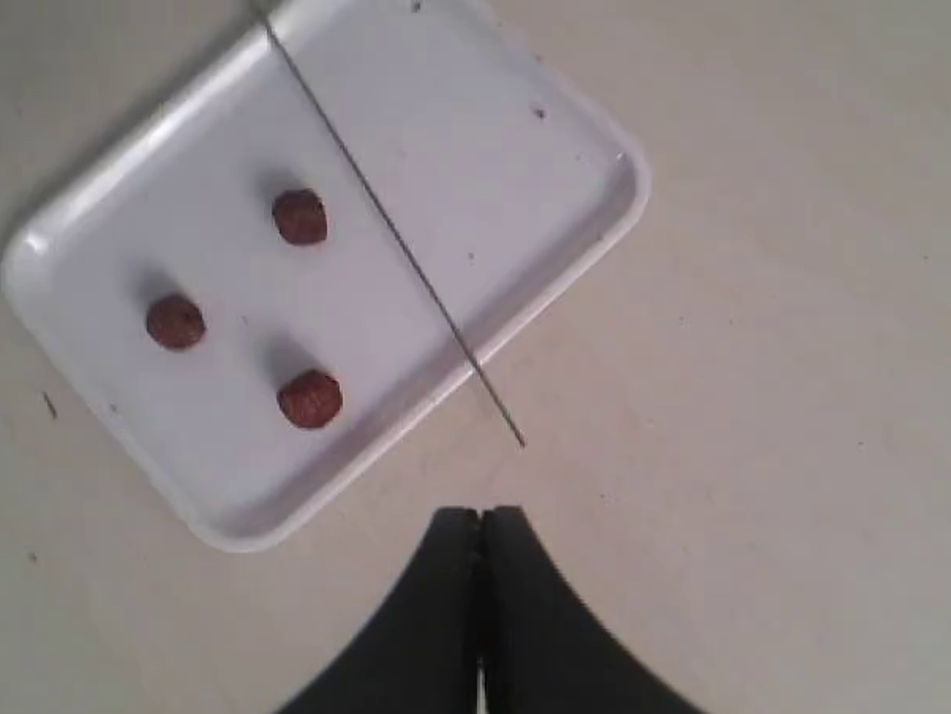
Along the gripper's pointing direction, the thin grey metal skewer lies ahead of the fingertips by 13 inches.
The along-axis distance from the fingertips to the white plastic tray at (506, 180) works out to 11 inches.
In the left-right direction, the thin grey metal skewer is displaced from the claw by 4 inches left.
